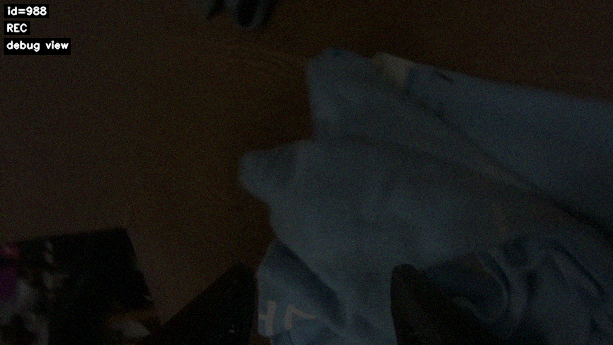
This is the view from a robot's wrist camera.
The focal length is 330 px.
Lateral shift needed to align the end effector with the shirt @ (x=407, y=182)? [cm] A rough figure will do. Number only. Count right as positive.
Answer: 3
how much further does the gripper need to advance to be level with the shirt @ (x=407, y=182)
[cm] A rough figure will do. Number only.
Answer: 4
